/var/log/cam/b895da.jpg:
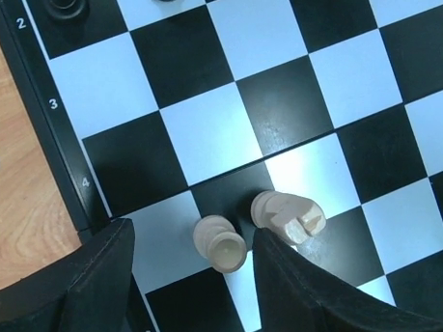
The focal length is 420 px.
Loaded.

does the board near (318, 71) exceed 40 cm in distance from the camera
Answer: no
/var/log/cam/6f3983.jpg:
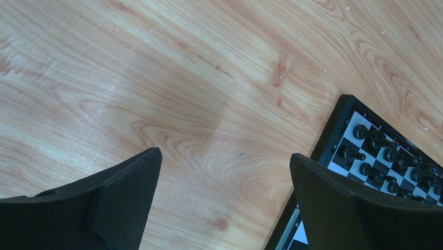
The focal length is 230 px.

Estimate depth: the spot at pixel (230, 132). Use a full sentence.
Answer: The camera depth at the spot at pixel (230, 132) is 22.5 cm.
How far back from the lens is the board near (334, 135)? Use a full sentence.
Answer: From the viewpoint of this photo, the board near (334, 135) is 25.0 cm away.
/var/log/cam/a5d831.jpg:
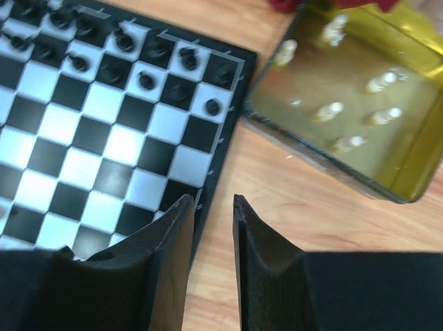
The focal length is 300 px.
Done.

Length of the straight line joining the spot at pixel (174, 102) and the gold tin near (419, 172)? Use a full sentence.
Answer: As the crow flies, the spot at pixel (174, 102) to the gold tin near (419, 172) is 23.3 cm.
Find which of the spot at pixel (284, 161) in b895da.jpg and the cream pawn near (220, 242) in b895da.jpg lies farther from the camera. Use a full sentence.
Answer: Depth comparison of the spot at pixel (284, 161) in b895da.jpg and the cream pawn near (220, 242) in b895da.jpg: the farther is the spot at pixel (284, 161) in b895da.jpg.
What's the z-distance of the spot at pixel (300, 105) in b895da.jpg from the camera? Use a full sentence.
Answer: The z-distance from the camera to the spot at pixel (300, 105) in b895da.jpg is 16.8 cm.
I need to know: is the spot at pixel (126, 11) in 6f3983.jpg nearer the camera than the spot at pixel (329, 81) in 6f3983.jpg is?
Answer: yes
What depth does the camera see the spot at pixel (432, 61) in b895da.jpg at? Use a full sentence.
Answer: Along the camera's viewing axis, the spot at pixel (432, 61) in b895da.jpg is 17.8 cm out.
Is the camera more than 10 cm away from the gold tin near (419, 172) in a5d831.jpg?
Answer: yes
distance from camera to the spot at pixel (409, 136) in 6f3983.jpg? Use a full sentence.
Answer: The camera's distance to the spot at pixel (409, 136) in 6f3983.jpg comes out to 31.7 cm.
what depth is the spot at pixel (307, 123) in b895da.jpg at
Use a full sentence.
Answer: The spot at pixel (307, 123) in b895da.jpg lies at roughly 16.9 cm from the camera.
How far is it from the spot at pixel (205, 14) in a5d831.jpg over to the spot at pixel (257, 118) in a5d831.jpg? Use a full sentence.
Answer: The distance separating the spot at pixel (205, 14) in a5d831.jpg and the spot at pixel (257, 118) in a5d831.jpg is roughly 13.2 cm.
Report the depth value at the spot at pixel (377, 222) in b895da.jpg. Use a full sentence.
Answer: The spot at pixel (377, 222) in b895da.jpg appears at a camera distance of 17.5 cm.
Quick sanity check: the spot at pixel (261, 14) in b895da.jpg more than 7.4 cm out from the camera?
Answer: yes
